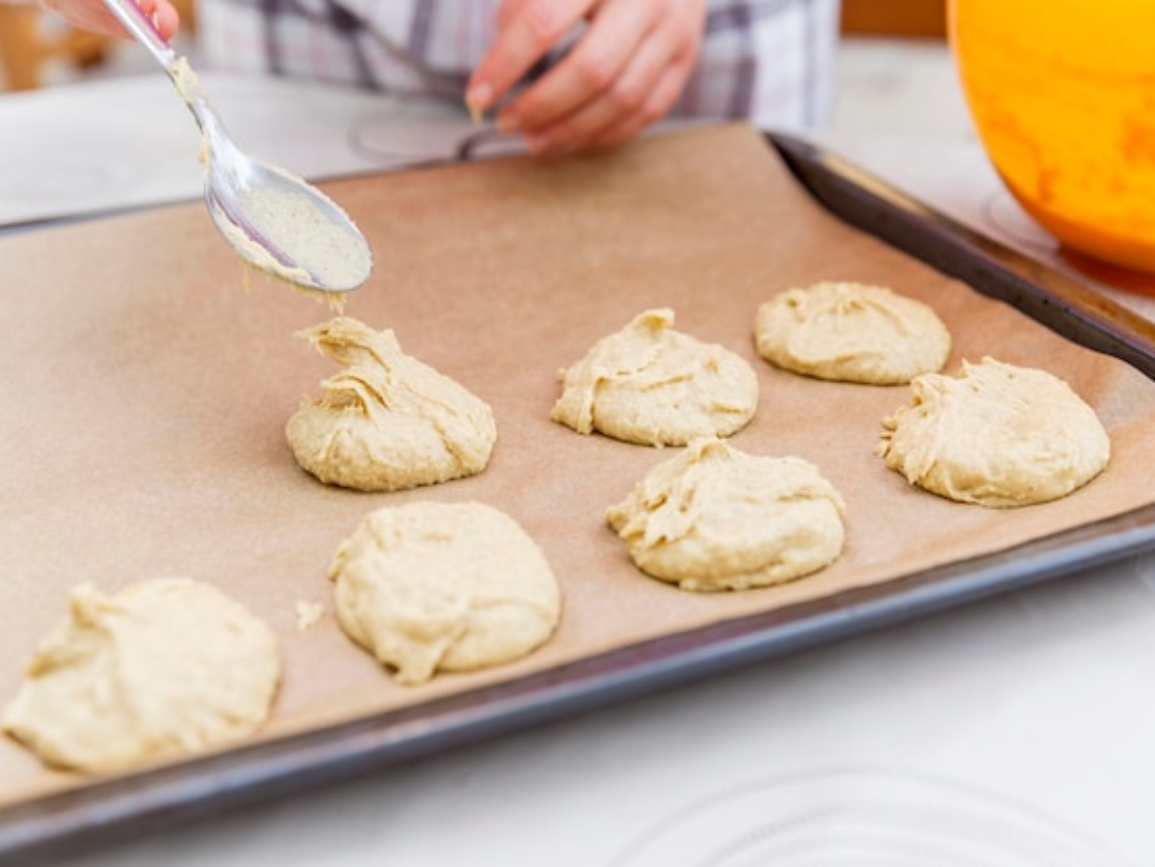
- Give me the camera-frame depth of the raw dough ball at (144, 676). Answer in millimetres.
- 493 mm.
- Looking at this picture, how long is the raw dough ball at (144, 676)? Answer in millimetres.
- 72 mm.
